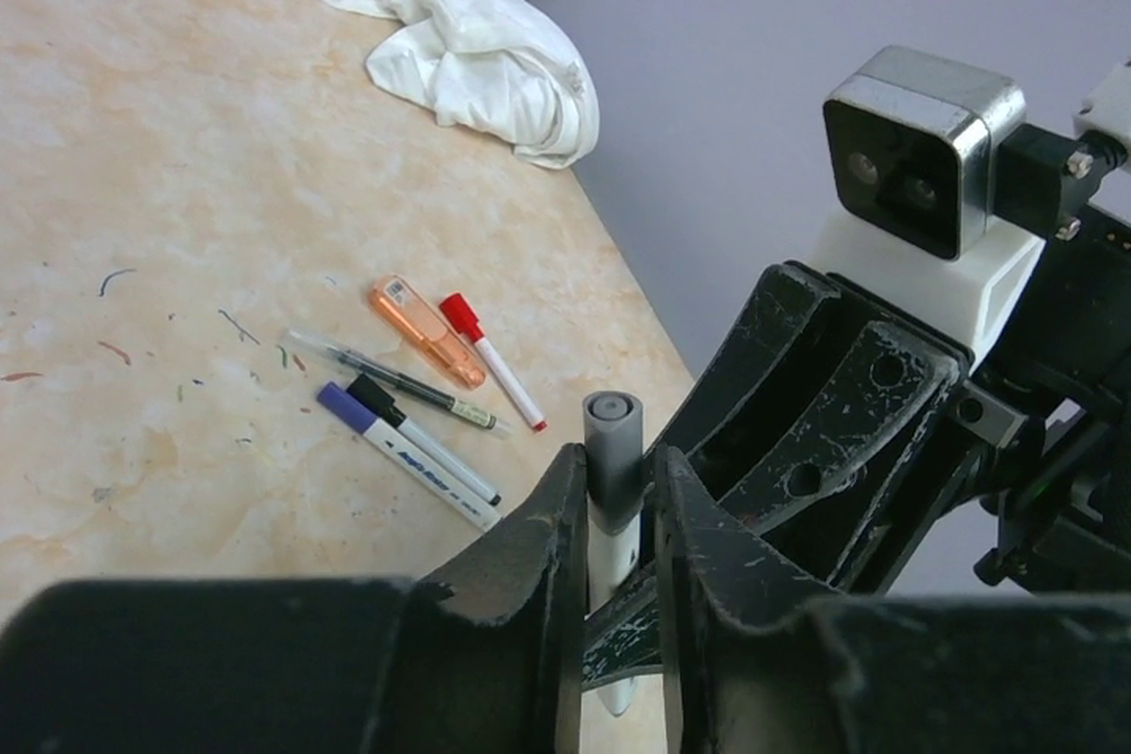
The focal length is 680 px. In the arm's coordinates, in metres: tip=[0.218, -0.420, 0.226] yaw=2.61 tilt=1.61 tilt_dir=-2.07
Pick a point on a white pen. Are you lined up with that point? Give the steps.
White pen: at (462, 318)
Going straight down, the gripper lands at: (624, 465)
Gap right in the image ≈ 0.038 m (measured parallel to the ground, though from here the point appears left of the landing spot)
Gap up in the image ≈ 0.238 m
Image right, in the arm's axes = (cos(yaw), sin(yaw)) = (cos(2.61), sin(2.61)) = (-0.862, 0.507)
Image up, in the arm's axes = (-sin(yaw), cos(yaw)) = (-0.507, -0.862)
Move = gap right × image right + gap up × image up = 0.038 × (-0.862, 0.507) + 0.238 × (-0.507, -0.862) = (-0.153, -0.186) m
Goal = tip + move = (0.218, -0.420) + (-0.153, -0.186) = (0.065, -0.606) m
Distance to move = √((-0.153)² + (-0.186)²) = 0.241 m
Lined up (within 0.02 m)? 0.241 ≥ 0.02, so no
